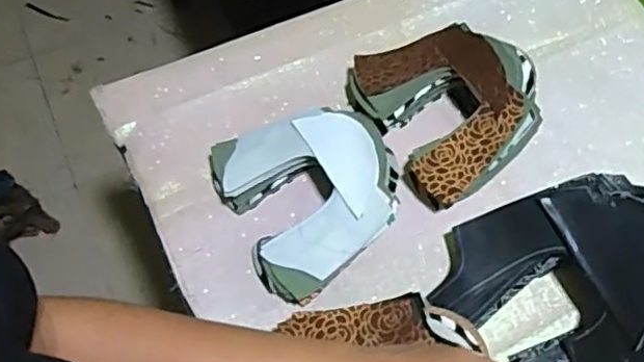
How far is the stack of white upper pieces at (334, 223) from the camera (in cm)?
60.4
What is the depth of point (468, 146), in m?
0.605
